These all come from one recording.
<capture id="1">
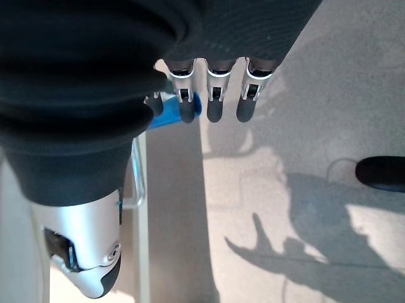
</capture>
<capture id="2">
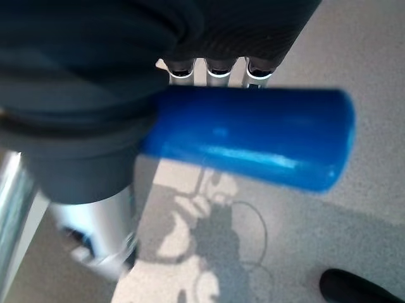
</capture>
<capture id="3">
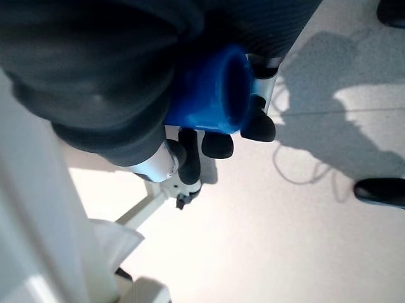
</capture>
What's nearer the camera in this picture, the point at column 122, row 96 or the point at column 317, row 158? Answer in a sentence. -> It looks like the point at column 122, row 96 is nearer.
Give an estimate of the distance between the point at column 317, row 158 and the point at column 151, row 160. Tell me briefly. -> Somewhere around 58.6 cm.
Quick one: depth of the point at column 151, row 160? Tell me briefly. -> 8.8 cm.
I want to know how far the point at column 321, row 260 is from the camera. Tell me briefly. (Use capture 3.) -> Roughly 66.3 cm from the viewpoint.
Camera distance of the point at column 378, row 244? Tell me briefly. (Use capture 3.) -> Roughly 57.7 cm.
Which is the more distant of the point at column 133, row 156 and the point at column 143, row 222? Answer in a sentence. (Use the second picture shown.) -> The farther one is the point at column 143, row 222.
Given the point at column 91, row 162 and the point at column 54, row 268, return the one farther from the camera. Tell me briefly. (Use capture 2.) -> The point at column 54, row 268, by depth.
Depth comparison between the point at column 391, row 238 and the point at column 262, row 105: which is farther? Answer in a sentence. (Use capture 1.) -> The more distant is the point at column 262, row 105.
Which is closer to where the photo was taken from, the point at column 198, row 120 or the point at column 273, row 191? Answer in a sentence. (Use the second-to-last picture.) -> The point at column 198, row 120 is closer to the camera.
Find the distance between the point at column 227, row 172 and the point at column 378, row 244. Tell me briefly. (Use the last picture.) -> Roughly 47.6 cm.
